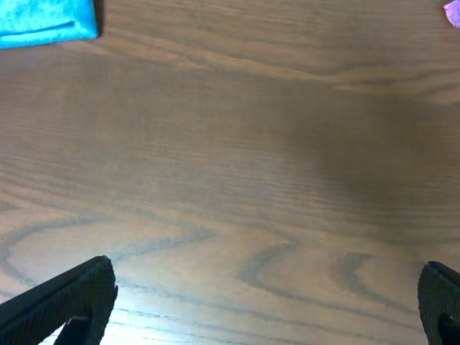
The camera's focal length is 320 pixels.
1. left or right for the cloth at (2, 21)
Left
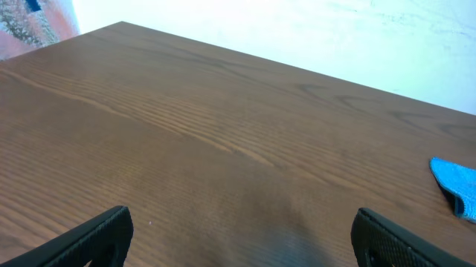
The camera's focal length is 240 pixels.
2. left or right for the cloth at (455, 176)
Right
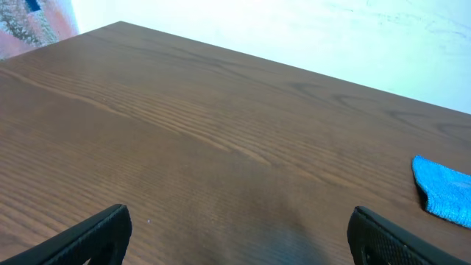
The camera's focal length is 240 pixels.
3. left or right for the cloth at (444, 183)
Right
